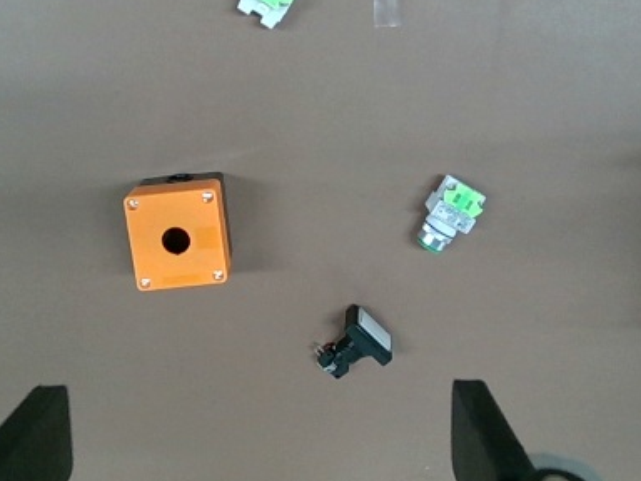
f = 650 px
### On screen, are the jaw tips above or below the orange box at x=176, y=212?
below

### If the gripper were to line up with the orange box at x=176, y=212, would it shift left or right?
left

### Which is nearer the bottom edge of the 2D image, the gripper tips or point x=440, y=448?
point x=440, y=448

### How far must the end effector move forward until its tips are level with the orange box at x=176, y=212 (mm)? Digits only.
332

